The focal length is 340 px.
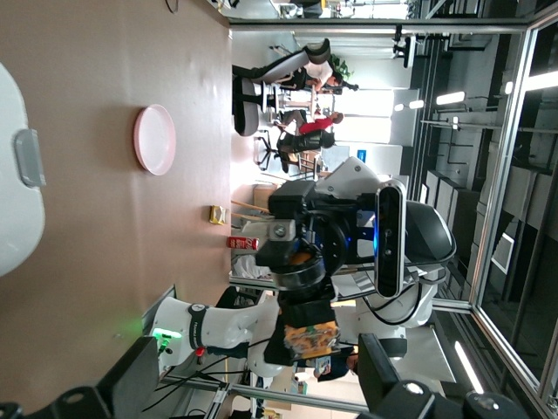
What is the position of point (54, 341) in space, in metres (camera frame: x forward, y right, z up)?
(0.619, -0.420, -0.237)

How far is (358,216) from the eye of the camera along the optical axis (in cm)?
32.7

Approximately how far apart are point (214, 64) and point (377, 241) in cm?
117.7

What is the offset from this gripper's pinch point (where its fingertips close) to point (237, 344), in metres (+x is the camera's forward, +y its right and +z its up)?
(0.809, -0.117, -0.316)

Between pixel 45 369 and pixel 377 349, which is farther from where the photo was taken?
pixel 45 369

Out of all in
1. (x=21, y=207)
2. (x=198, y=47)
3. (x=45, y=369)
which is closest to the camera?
(x=21, y=207)

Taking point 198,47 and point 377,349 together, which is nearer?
point 377,349

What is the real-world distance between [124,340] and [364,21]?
140.4 centimetres

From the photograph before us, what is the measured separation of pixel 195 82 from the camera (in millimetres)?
1120

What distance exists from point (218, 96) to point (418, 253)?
1.159 m

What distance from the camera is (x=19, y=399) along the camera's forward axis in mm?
559

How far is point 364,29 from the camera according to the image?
1.366m

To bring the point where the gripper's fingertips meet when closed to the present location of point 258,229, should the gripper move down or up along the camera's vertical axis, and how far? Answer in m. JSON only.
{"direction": "up", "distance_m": 0.047}

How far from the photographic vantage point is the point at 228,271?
1676 mm

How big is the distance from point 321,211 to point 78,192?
0.544 metres

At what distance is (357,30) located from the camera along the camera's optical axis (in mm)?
1382

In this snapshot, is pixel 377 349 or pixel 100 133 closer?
pixel 377 349

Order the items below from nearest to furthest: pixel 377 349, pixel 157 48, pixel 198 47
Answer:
pixel 377 349, pixel 157 48, pixel 198 47

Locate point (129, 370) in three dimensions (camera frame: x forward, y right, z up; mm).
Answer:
(122, -55, -57)

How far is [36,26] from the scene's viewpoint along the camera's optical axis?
0.532 metres

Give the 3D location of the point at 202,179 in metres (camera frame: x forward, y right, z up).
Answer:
(1.258, -0.294, 0.126)

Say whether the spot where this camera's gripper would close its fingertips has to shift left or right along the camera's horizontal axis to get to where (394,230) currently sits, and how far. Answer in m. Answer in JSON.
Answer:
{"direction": "right", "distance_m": 0.107}

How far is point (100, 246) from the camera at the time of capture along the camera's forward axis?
72.5cm

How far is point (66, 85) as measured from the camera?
597mm

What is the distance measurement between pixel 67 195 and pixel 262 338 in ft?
1.956

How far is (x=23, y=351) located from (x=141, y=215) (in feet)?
1.286

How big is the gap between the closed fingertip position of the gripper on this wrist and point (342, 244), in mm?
169
